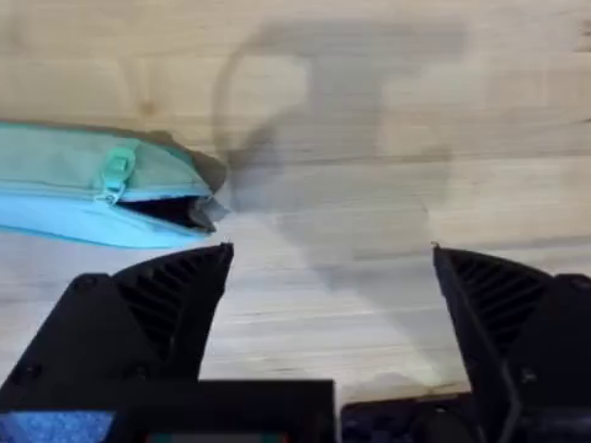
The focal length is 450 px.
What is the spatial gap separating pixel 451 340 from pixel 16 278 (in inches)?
15.83

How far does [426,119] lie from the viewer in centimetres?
38.4

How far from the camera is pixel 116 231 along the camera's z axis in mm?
326

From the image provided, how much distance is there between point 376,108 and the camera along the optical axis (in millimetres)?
379

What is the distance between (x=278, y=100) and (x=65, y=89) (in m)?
0.17

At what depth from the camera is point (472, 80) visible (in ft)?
1.23

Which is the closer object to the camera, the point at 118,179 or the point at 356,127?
the point at 118,179

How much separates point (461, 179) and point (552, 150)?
0.291 feet

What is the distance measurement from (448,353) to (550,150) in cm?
22.1

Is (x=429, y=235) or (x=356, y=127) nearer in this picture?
(x=356, y=127)

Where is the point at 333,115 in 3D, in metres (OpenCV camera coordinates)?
(0.032, -0.090, 0.379)

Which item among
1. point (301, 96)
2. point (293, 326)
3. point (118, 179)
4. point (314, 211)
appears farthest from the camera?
point (293, 326)

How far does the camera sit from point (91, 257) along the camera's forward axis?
1.319 feet

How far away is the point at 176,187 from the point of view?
0.31 m

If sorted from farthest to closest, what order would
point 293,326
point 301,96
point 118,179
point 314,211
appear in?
point 293,326, point 314,211, point 301,96, point 118,179

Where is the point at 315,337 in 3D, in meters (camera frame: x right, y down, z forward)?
(0.020, 0.112, 0.436)

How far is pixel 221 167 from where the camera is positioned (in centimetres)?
38.7

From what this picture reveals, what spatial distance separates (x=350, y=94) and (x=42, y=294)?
12.48 inches

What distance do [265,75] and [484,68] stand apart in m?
0.19

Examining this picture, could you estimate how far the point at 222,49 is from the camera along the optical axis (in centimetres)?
36.1

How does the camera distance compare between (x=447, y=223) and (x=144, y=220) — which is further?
(x=447, y=223)

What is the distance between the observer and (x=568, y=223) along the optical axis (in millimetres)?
416

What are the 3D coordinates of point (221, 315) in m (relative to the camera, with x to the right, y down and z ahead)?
(-0.068, 0.087, 0.424)
